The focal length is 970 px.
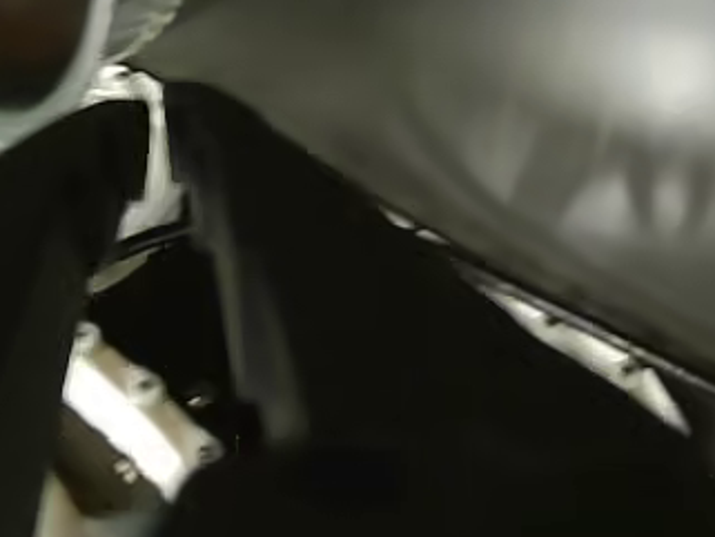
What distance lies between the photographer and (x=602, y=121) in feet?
0.722

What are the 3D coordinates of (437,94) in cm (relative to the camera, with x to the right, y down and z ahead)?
(2.2, -4.6, 25.2)

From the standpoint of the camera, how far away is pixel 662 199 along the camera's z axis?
0.723 ft

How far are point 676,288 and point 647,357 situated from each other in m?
0.025

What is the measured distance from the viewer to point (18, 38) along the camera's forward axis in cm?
24.4

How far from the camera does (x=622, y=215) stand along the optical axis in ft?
0.758

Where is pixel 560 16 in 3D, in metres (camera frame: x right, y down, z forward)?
(0.048, -0.057, 0.211)

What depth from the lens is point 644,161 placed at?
21.8 cm

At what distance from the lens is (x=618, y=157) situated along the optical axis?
0.732 ft

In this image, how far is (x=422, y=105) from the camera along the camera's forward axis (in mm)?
259

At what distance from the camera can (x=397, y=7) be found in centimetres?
24.4

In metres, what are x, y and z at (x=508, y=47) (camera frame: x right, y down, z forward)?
(0.038, -0.053, 0.227)

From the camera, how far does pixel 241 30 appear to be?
0.948 feet

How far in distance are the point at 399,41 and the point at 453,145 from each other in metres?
0.032
